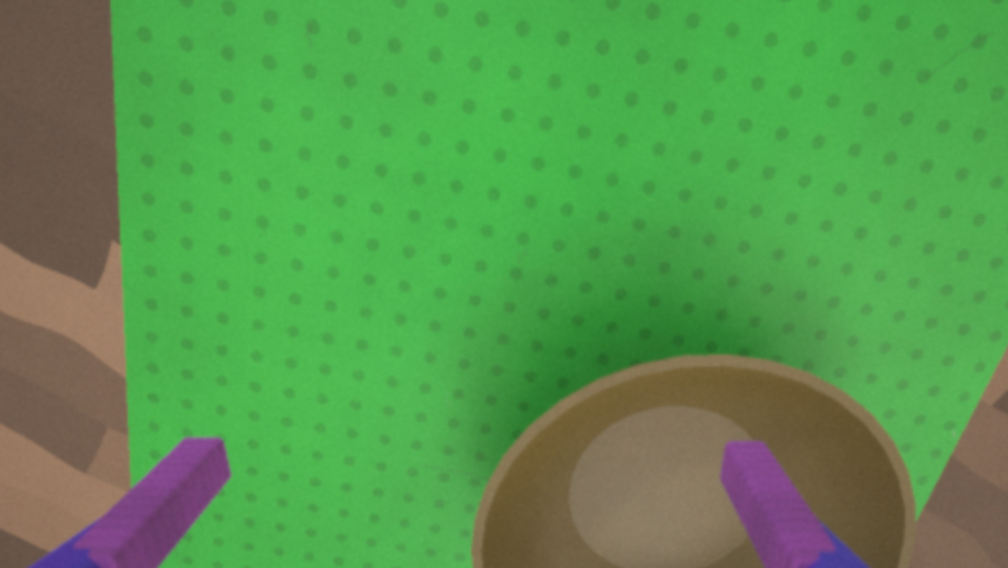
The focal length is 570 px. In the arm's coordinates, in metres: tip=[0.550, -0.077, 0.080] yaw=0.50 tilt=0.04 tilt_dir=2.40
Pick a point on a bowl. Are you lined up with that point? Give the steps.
Bowl: pixel (660, 536)
Where the gripper would land: (498, 346)
Error right in the picture ≈ 0.056 m
Error up in the picture ≈ -0.068 m
Picture right, in the arm's axes = (cos(yaw), sin(yaw)) = (cos(0.50), sin(0.50)) = (0.878, 0.479)
Picture up, in the arm's axes = (-sin(yaw), cos(yaw)) = (-0.479, 0.878)
Move = error right × picture right + error up × picture up = 0.056 × (0.878, 0.479) + (-0.068) × (-0.479, 0.878) = (0.082, -0.033) m
New position = tip + move = (0.550, -0.077) + (0.082, -0.033) = (0.632, -0.110) m
Length of the move = √(0.082² + (-0.033)²) = 0.088 m
Lined up (within 0.02 m)? 0.088 ≥ 0.02, so no
